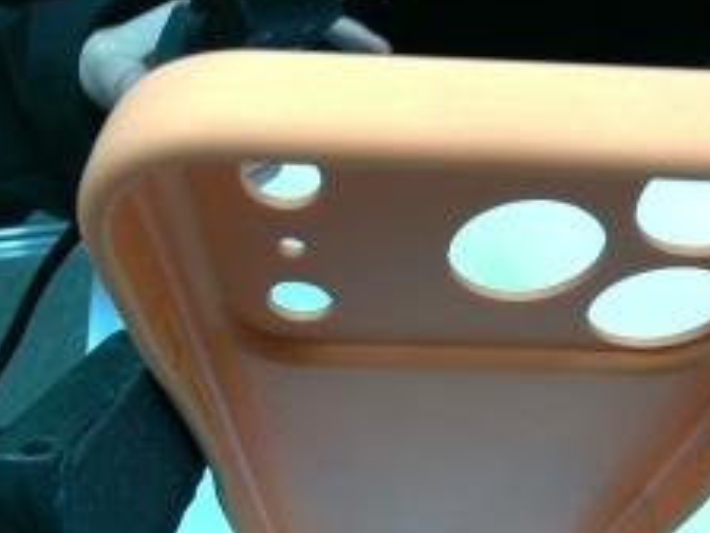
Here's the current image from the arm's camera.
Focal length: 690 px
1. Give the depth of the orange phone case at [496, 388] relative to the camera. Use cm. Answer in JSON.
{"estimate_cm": 8.2}
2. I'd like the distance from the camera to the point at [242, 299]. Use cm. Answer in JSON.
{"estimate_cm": 7.5}
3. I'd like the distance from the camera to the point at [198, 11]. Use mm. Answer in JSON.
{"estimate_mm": 263}
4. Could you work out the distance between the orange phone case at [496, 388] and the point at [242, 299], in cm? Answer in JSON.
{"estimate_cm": 3.2}
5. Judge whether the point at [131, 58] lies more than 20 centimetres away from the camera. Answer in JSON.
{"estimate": true}
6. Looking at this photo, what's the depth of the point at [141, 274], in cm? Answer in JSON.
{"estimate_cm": 6.3}
